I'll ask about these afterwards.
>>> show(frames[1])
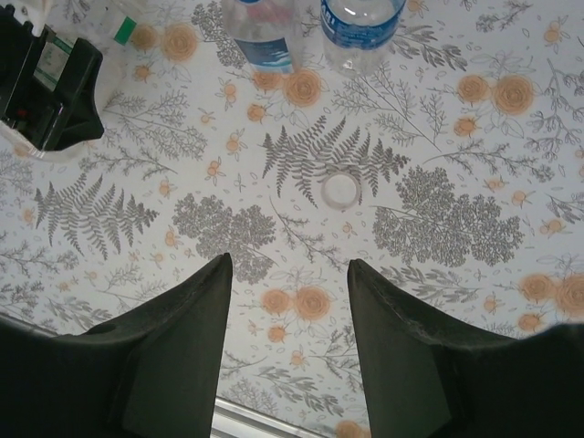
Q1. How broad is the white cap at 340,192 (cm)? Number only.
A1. 4.1

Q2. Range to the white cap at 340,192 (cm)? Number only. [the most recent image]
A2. 39.1

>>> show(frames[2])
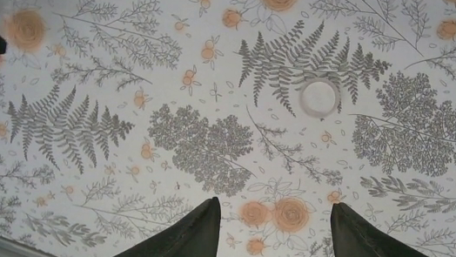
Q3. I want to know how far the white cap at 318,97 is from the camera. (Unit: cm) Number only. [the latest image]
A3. 36.1

